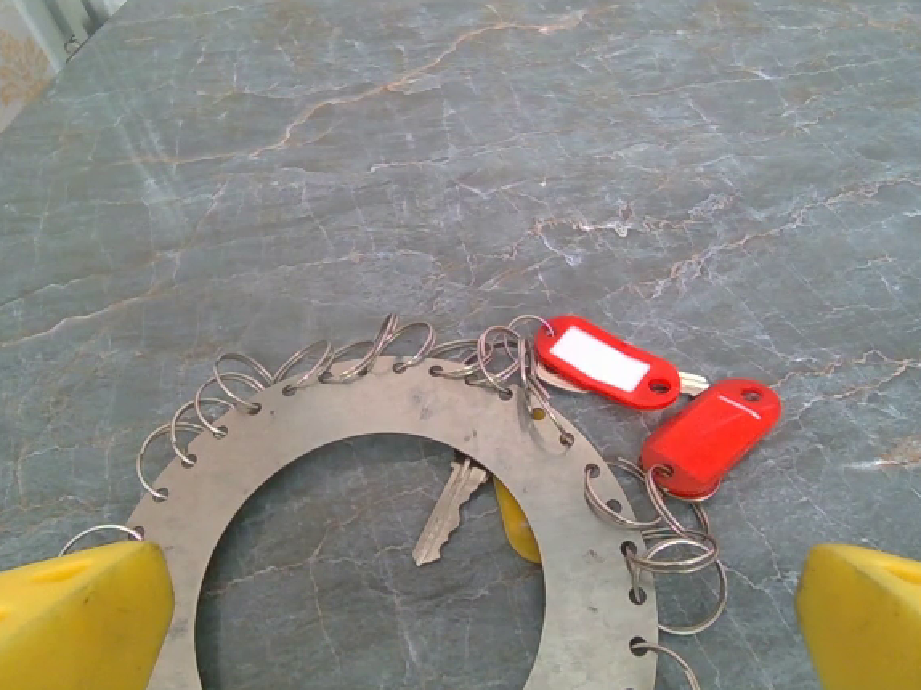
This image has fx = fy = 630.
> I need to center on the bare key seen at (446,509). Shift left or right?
left
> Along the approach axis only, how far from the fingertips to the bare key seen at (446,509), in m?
0.068 metres
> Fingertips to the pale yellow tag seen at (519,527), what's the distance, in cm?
8.0 centimetres
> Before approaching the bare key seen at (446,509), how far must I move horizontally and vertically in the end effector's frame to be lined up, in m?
0.010 metres left / 0.047 metres down
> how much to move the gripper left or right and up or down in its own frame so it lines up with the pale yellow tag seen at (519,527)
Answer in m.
0.010 metres right / 0.048 metres down
